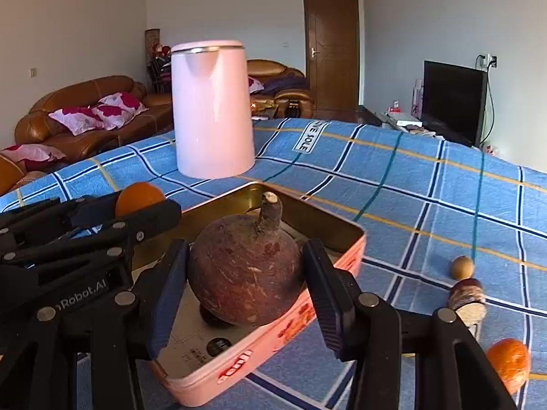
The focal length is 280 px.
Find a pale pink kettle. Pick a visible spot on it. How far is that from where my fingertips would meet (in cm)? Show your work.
Where the fingertips would meet: at (246, 249), depth: about 12.9 cm
Pale pink kettle: at (212, 105), depth: about 40.1 cm
Forward = object depth - fingertip depth = 40.1 - 12.9 = 27.2 cm
Right of the fingertips: about -4.8 cm
Down from the fingertips: about -13.6 cm
Total distance = sqrt(forward^2 + right^2 + down^2) = sqrt(27.2^2 + (-4.8)^2 + (-13.6)^2) = 30.8 cm
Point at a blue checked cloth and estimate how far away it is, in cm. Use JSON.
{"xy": [427, 201], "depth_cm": 32.2}
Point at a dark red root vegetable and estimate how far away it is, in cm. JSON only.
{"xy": [244, 264], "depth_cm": 9.6}
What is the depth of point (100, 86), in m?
2.760
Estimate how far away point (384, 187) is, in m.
0.365
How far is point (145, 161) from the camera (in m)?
0.478
